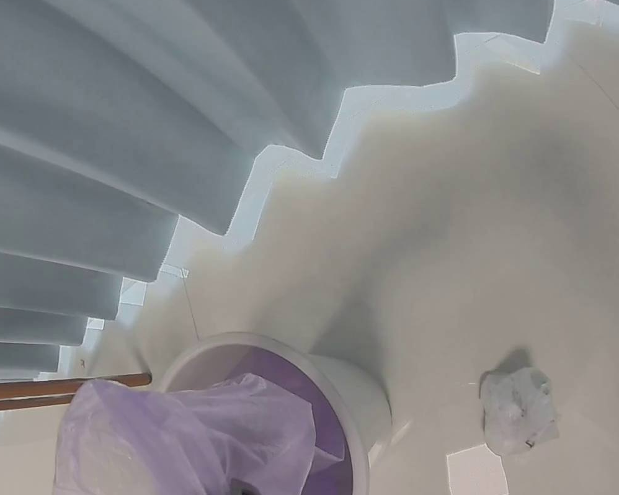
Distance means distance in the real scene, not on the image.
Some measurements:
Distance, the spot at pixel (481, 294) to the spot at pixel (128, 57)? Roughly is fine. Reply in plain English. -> The spot at pixel (481, 294) and the spot at pixel (128, 57) are 514 mm apart.
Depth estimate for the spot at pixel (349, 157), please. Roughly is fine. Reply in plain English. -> The z-distance from the camera to the spot at pixel (349, 157) is 537 mm.
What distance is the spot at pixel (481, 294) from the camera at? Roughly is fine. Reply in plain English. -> The camera sees the spot at pixel (481, 294) at a depth of 403 mm.
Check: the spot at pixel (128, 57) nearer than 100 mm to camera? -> No
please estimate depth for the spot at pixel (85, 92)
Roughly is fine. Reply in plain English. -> In this image, the depth of the spot at pixel (85, 92) is roughly 300 mm.
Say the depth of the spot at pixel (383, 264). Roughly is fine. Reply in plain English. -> Looking through the camera, the spot at pixel (383, 264) is about 467 mm away.
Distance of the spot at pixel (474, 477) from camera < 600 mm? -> Yes
